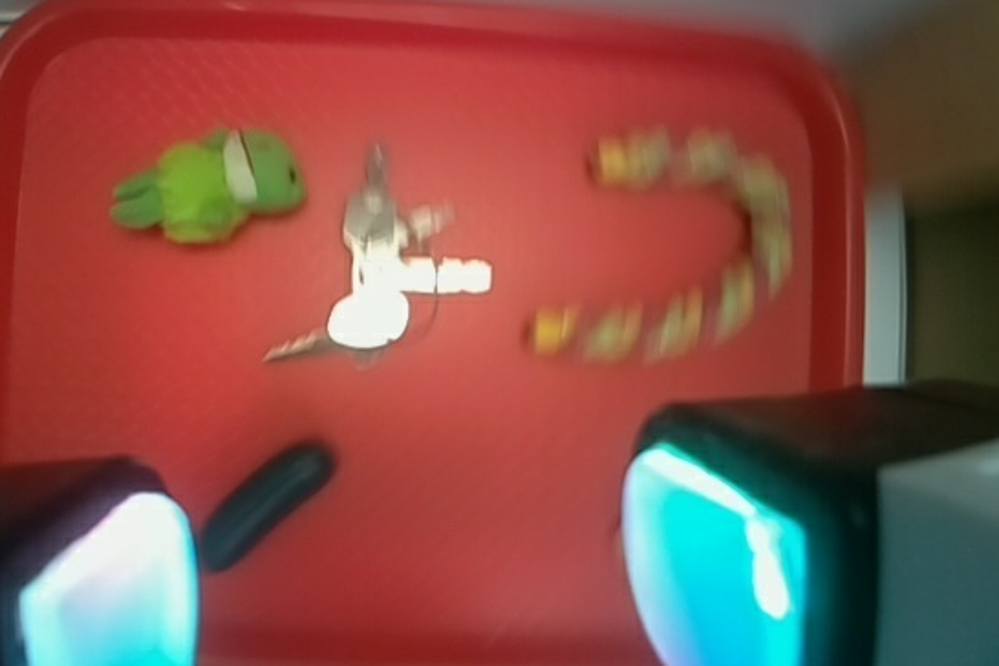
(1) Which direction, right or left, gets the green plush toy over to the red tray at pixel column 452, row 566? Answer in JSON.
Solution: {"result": "right"}
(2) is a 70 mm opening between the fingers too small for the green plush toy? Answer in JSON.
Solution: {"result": false}
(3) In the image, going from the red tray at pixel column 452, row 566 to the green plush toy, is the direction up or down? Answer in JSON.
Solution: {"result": "up"}
